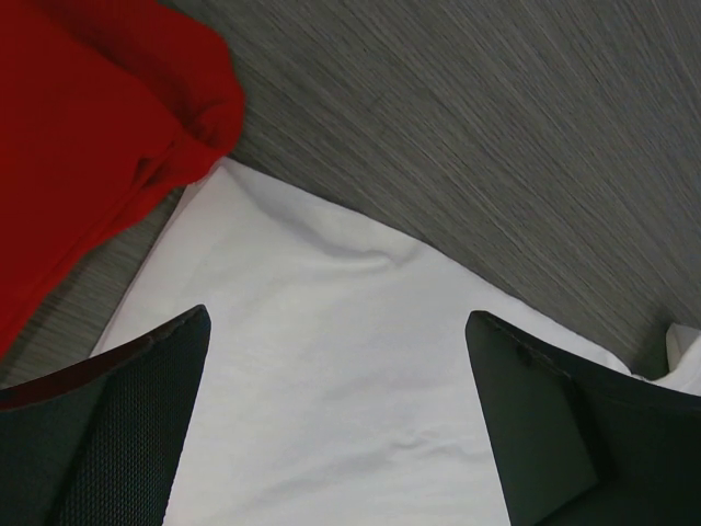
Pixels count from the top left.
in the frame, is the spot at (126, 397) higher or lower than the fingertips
The spot at (126, 397) is lower in the frame.
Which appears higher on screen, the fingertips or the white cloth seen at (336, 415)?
The fingertips are higher in the photo.
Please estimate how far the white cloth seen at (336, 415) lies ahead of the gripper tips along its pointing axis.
0.022 m ahead.
